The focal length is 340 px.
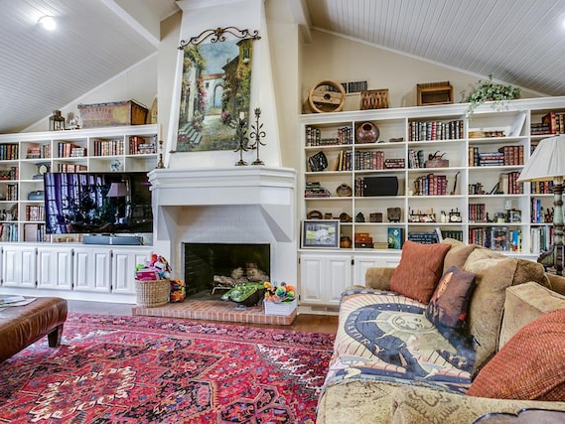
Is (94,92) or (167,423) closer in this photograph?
(167,423)

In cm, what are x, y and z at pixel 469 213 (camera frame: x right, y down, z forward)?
(206, 2, 370)

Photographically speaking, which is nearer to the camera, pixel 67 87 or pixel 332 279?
pixel 332 279

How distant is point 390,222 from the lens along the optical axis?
3.81m

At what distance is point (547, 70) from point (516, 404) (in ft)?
11.8

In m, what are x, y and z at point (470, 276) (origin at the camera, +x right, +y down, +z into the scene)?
(0.98, 0.34, 1.76)

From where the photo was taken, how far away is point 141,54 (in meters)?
4.61

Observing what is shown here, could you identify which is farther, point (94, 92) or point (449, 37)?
point (94, 92)

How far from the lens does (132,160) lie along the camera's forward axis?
463cm

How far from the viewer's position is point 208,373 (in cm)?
232

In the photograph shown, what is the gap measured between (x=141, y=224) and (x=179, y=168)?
0.95 metres

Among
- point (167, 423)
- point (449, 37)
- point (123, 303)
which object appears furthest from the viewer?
point (123, 303)

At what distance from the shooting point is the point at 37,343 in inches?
114

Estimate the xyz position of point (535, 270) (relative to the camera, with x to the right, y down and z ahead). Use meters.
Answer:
(1.12, 0.26, 1.48)

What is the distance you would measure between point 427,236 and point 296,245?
1446mm

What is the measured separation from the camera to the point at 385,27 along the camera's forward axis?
11.7ft

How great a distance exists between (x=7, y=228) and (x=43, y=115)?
5.69 ft

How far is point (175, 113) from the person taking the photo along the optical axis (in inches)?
153

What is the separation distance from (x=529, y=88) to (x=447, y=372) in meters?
3.59

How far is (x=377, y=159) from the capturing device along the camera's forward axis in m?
3.86

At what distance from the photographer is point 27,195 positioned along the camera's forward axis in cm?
496

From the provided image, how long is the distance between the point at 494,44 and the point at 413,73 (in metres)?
0.97

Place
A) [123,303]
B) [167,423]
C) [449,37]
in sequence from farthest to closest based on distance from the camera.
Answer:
[123,303]
[449,37]
[167,423]
